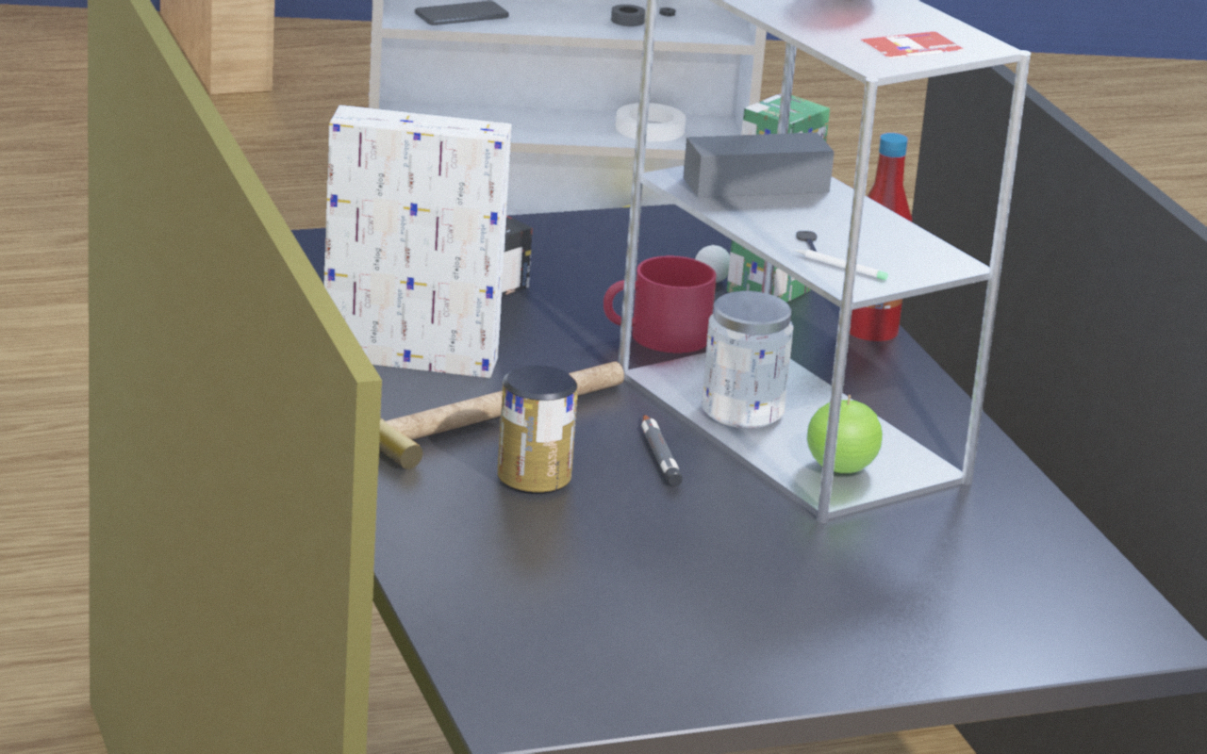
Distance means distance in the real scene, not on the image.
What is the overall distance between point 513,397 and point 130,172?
53.1 centimetres

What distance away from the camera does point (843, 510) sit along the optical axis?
10.168 ft

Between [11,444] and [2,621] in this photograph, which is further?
[11,444]

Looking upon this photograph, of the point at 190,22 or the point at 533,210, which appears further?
the point at 190,22

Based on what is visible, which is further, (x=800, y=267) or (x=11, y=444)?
(x=11, y=444)

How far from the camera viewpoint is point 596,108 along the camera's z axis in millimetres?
5251

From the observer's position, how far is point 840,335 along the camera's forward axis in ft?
9.828

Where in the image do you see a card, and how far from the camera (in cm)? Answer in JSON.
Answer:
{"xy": [912, 44], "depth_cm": 298.1}

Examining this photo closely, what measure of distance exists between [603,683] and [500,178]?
664mm

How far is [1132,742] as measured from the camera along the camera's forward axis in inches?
137.39

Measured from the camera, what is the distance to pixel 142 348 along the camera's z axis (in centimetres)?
331.4

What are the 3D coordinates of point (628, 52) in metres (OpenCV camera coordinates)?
(0.042, -0.542, 5.210)

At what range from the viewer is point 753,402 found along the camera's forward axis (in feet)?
10.585

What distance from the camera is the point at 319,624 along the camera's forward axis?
8.667ft

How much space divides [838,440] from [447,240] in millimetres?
470

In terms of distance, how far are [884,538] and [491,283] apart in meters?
0.517

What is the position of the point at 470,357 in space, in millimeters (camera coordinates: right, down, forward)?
(-142, -21, 3319)

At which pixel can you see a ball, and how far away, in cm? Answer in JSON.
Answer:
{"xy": [716, 260], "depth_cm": 356.9}

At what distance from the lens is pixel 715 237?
12.189ft
